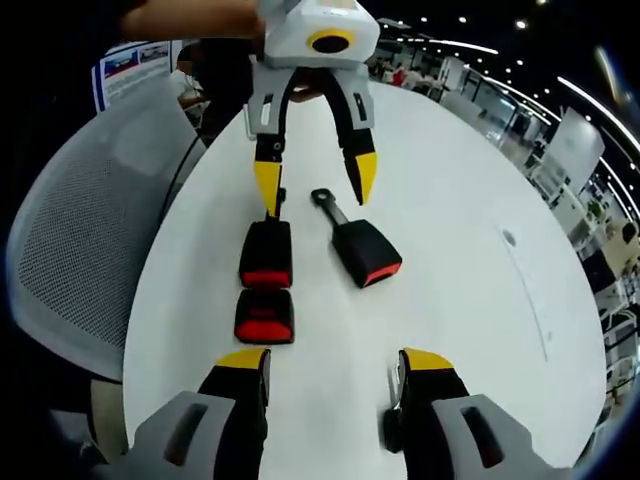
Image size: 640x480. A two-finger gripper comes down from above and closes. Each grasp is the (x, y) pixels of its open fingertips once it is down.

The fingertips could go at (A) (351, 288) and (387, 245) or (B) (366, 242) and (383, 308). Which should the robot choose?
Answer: A

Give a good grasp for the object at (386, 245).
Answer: [[339, 281], [404, 264]]

